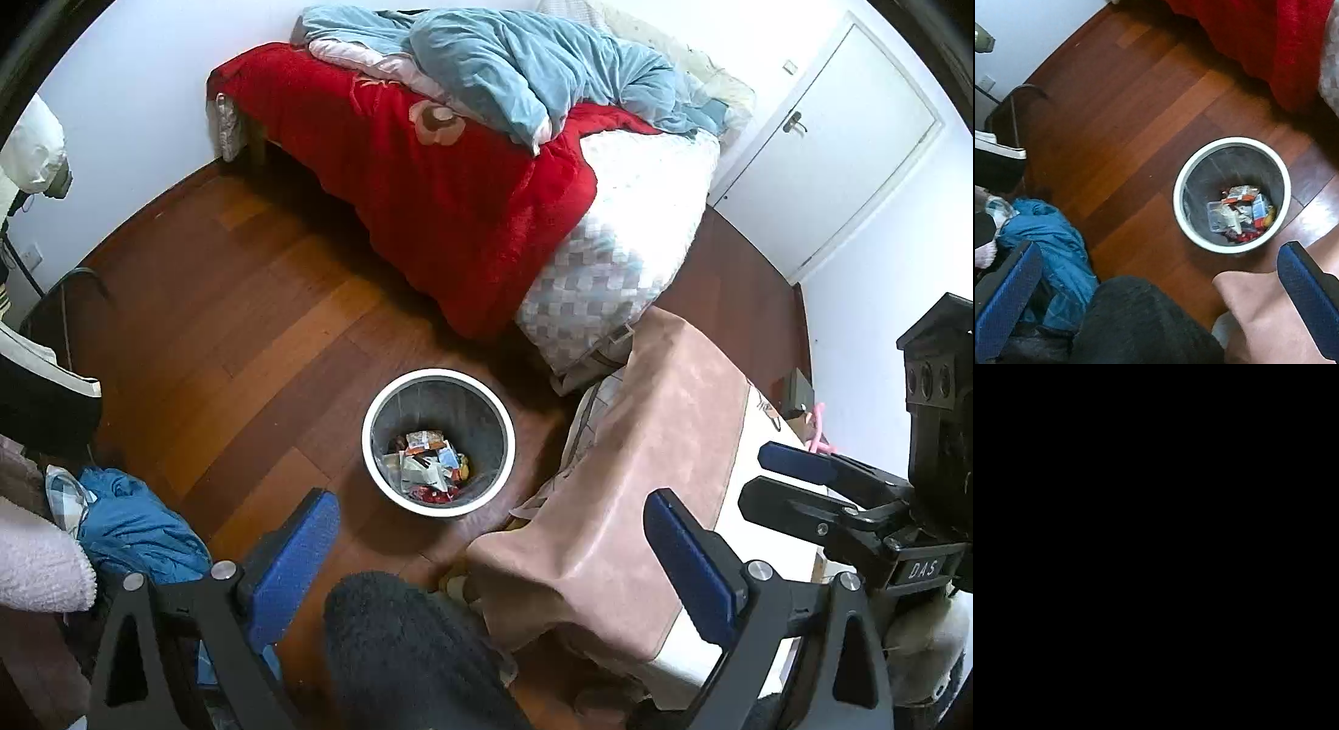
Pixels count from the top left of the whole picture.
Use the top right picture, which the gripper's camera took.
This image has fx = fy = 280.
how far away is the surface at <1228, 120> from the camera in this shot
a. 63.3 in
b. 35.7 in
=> b
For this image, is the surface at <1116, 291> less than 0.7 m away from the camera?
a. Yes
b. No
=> a
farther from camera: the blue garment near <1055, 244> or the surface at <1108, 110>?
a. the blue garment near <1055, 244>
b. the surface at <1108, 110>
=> b
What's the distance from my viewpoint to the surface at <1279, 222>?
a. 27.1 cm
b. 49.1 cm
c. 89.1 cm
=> b
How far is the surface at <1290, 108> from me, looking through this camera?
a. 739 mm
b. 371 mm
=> a
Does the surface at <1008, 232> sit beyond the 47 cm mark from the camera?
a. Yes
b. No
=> a
